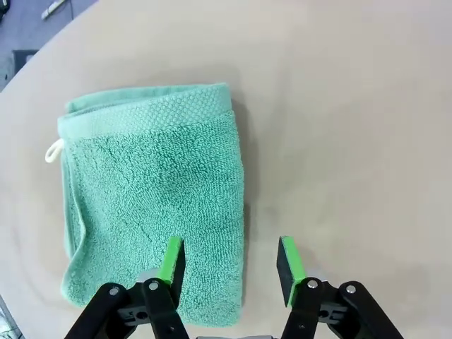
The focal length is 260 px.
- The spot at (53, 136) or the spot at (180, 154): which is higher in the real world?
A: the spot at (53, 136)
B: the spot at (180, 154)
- B
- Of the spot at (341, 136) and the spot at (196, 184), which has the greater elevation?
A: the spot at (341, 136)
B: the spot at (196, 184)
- B
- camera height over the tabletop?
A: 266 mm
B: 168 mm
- B
